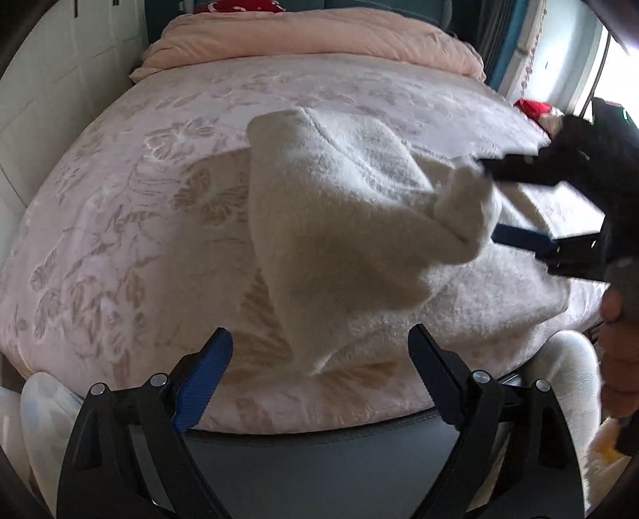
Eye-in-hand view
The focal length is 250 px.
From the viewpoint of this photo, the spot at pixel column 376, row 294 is 14.9 cm away.
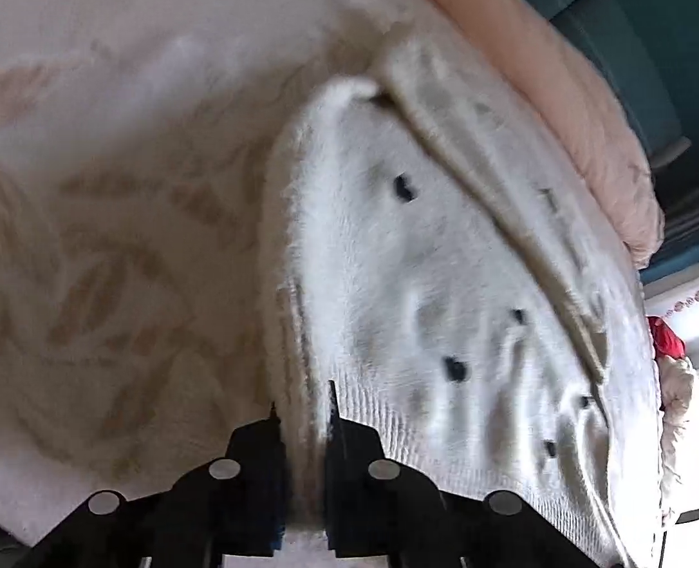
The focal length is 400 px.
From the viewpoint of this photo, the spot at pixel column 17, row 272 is 10.3 cm away.
